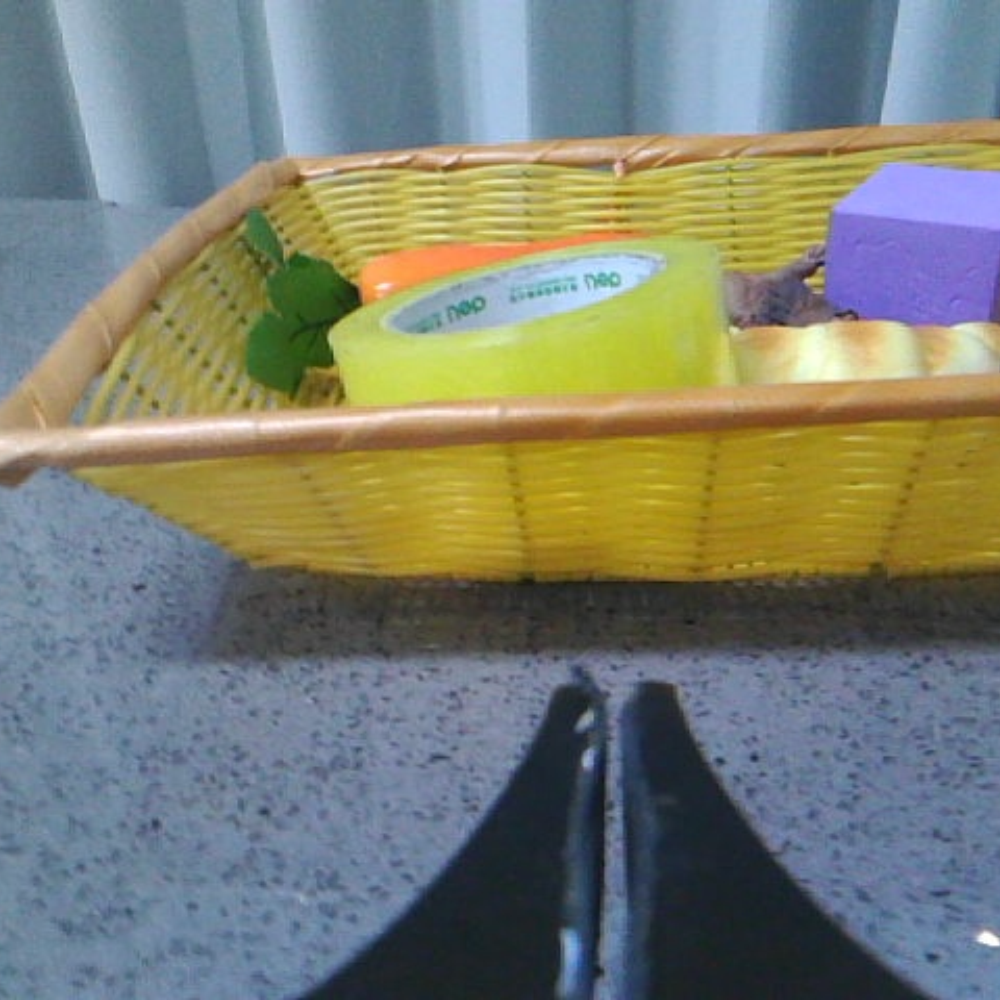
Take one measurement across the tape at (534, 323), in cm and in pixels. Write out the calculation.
Real size ~ 10.8 cm
Edges: (329, 338), (726, 309)
Apparent size = sqrt((726 - 329)**2 + (338 - 309)**2) = 398 px
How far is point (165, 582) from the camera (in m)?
0.280
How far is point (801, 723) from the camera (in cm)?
22.8
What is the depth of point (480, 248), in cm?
40.3
